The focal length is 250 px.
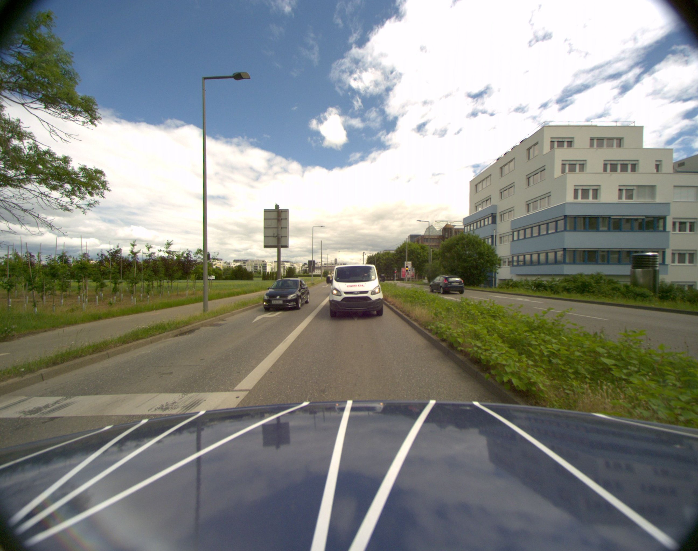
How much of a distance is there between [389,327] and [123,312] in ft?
48.0

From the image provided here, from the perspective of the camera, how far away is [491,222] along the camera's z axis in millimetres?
45743

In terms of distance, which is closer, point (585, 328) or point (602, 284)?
point (585, 328)

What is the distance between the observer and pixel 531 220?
3219cm

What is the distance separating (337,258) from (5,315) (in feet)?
191

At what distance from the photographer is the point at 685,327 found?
7108 mm

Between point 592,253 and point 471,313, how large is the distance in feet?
119

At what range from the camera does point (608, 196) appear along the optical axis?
91.7 ft

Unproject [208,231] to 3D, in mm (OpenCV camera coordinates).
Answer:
(-6178, -2021, 10694)

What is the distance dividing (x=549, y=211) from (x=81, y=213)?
40.0 meters

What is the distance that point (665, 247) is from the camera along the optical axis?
89.5 feet

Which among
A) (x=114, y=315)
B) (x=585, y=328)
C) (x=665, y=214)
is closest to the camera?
(x=585, y=328)

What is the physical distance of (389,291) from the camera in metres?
16.0

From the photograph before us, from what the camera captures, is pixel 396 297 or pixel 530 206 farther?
pixel 530 206

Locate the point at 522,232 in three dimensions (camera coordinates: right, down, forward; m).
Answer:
(25.07, -6.65, 35.78)

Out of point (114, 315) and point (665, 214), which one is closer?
point (114, 315)

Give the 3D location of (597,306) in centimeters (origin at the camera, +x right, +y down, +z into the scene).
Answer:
(1152, 129, 1142)

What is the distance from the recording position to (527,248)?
32.9 metres

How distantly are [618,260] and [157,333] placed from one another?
4103 cm

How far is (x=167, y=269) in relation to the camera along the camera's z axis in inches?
1006

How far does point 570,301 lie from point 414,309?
32.4ft

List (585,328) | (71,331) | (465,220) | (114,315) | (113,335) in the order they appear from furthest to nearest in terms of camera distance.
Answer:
(465,220)
(114,315)
(71,331)
(113,335)
(585,328)

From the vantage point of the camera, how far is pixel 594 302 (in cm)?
1183
